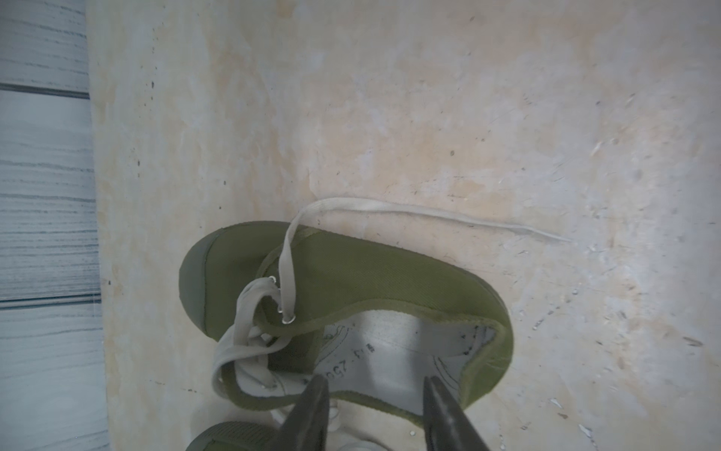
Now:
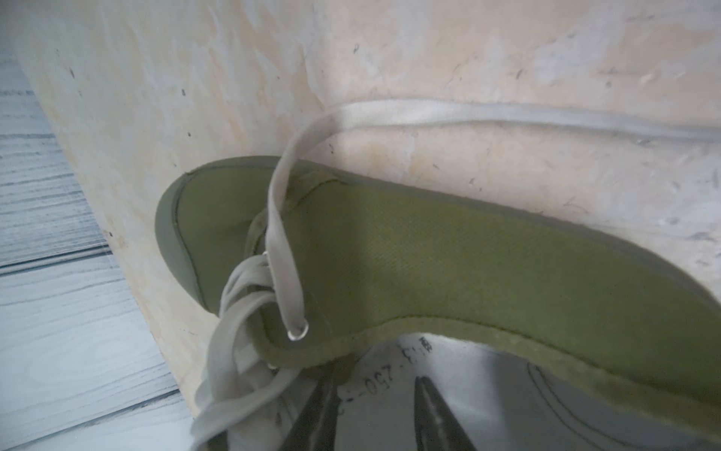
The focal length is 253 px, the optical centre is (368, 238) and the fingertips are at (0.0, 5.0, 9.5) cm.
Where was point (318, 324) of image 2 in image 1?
[302, 314]
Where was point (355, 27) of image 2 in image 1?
[338, 163]
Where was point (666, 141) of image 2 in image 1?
[479, 226]
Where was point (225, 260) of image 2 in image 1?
[230, 289]
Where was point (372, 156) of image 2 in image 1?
[343, 227]
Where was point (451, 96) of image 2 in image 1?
[385, 199]
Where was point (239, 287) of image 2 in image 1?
[254, 288]
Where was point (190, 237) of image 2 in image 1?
[210, 271]
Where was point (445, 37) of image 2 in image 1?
[382, 173]
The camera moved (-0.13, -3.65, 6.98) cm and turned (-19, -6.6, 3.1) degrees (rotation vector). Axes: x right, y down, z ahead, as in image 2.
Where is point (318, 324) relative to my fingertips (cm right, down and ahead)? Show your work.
Same point in image 1: (302, 314)
Lens distortion: small
Corrected for the turn = (302, 314) rotated by (19, 6.6, -3.1) degrees = (336, 230)
Disparity in y = 230 − 324 = -94 px
Pixels from centre = 230 − 238 = -8 px
Depth = (focal length × move down − pixels from centre × move ahead) ÷ disparity = (253 × (-3.65) − (-8) × 6.98) ÷ (-94) = (-923.45 − (-55.84)) ÷ (-94) = -867.61 ÷ (-94) = 9.2 cm
Right of the camera ≈ -1.8 cm
Down from the camera ≈ 2.9 cm
From the fingertips = (right, down, depth) − fingertips = (-1.8, 2.9, 9.2) − (0.0, 5.0, 9.5) = (-1.8, -2.1, -0.3) cm
Between the fingers? no
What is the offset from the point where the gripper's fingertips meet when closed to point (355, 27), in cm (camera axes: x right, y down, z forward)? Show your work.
Same point in image 1: (338, 163)
Lens distortion: small
Corrected for the turn = (338, 163) rotated by (19, 6.6, -3.1) degrees = (358, 60)
Disparity in y = 60 − 27 = 33 px
Pixels from centre = 60 − 238 = -178 px
Depth = (focal length × move down − pixels from centre × move ahead) ÷ disparity = (253 × (-3.65) − (-178) × 6.98) ÷ 33 = (-923.45 − (-1242.44)) ÷ 33 = 318.99 ÷ 33 = 9.7 cm
Right of the camera ≈ -0.5 cm
Down from the camera ≈ -7.6 cm
From the fingertips = (right, down, depth) − fingertips = (-0.5, -7.6, 9.7) − (0.0, 5.0, 9.5) = (-0.5, -12.6, 0.2) cm
Between the fingers? no
